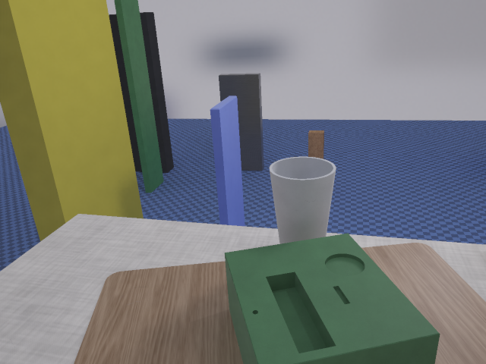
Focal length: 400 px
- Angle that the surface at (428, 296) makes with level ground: 0 deg
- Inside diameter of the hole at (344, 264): 0.035 m
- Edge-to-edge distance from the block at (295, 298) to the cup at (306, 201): 0.047 m
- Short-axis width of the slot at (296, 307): 0.026 m
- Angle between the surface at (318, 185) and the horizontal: 84 deg
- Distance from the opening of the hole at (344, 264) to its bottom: 0.004 m
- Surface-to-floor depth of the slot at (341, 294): 0.004 m
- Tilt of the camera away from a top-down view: 68 deg
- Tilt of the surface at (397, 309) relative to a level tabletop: 0 deg
